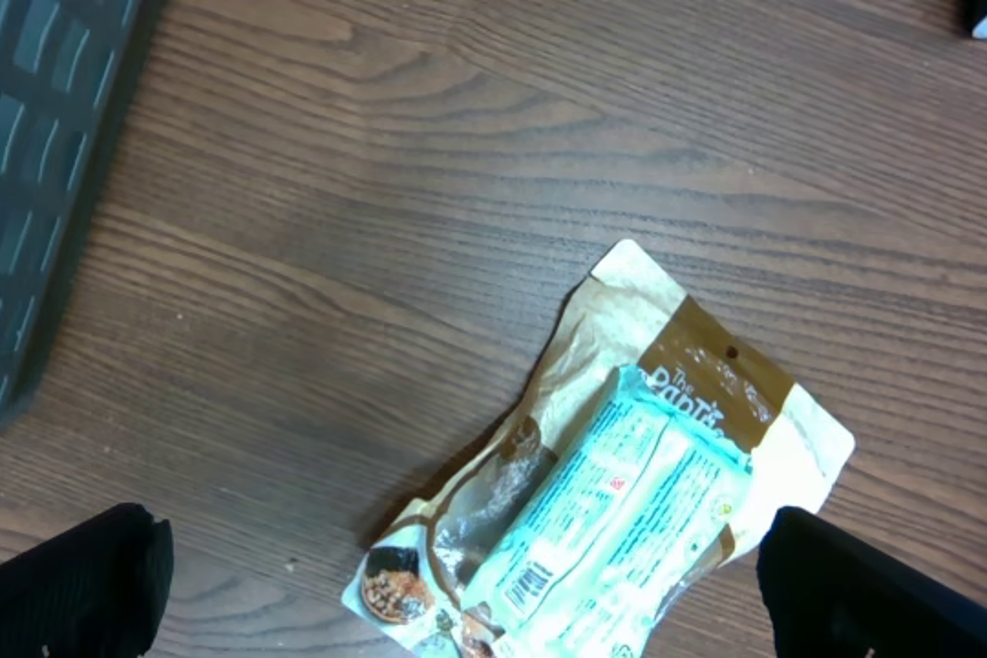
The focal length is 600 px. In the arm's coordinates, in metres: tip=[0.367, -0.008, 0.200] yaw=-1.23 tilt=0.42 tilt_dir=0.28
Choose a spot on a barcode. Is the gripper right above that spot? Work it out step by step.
Barcode: pixel (529, 585)
Going straight down, the gripper lands at: (430, 382)
Offset right in the picture: about 0.043 m
Offset up in the picture: about -0.082 m
Picture right, in the arm's axes = (cos(yaw), sin(yaw)) = (cos(-1.23), sin(-1.23)) = (0.334, -0.942)
Picture up, in the arm's axes = (-sin(yaw), cos(yaw)) = (0.942, 0.334)
Move = offset right * picture right + offset up * picture up = 0.043 * (0.334, -0.942) + (-0.082) * (0.942, 0.334) = (-0.063, -0.068) m
New position = tip + move = (0.367, -0.008) + (-0.063, -0.068) = (0.304, -0.076) m
Length of the move = sqrt((-0.063)^2 + (-0.068)^2) = 0.093 m
Lined up (within 0.02 m)? 0.093 >= 0.02, so no
